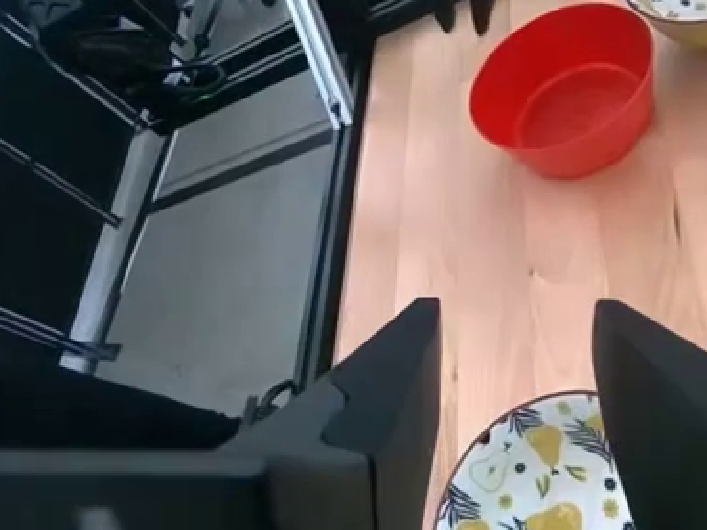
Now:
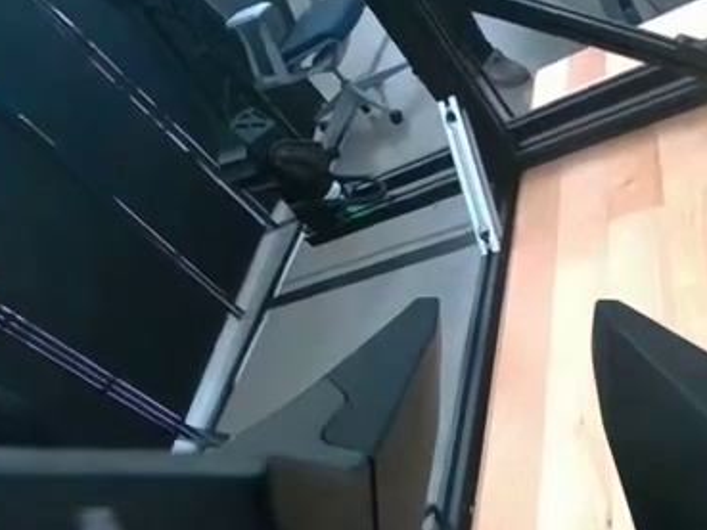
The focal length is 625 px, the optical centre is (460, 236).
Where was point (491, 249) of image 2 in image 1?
[343, 123]
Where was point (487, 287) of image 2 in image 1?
[340, 162]
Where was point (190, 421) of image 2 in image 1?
[75, 336]
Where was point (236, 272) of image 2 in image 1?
[108, 178]
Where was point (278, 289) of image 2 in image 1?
[156, 193]
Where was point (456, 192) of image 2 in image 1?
[304, 66]
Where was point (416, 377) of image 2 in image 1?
on the gripper
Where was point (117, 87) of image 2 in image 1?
out of view
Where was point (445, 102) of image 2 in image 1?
out of view
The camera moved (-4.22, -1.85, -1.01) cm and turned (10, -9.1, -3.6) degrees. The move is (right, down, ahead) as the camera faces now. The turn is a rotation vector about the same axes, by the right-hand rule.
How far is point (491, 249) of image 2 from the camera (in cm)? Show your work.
Same point in image 1: (343, 123)
Lens distortion: small
With the camera's turn undone = (343, 123) rotated by (-10, 9.1, 3.6) degrees = (449, 231)
Parallax in x = 449 − 491 = -42 px
Pixels from centre = 449 − 460 = -11 px
Depth = (focal length × move right − pixels from centre × move ahead) ÷ parallax = (625 × (-4.22) − (-11) × (-1.01)) ÷ (-42) = (-2637.5 − 11.11) ÷ (-42) = -2648.61 ÷ (-42) = 63.1 cm
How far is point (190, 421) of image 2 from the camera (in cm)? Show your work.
Same point in image 1: (75, 336)
Lens distortion: small
With the camera's turn undone = (75, 336) rotated by (-10, 9.1, 3.6) degrees = (181, 418)
Parallax in x = 181 − 190 = -9 px, too small to triangulate
Depth ≈ 267.5 cm
